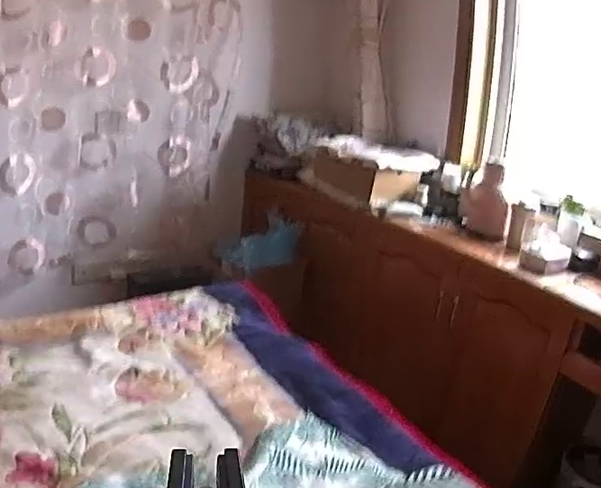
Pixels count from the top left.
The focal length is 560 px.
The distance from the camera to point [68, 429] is 0.9 meters.
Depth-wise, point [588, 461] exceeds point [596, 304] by 0.2 meters.
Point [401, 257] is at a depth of 1.7 meters.
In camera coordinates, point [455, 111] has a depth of 2.0 meters.
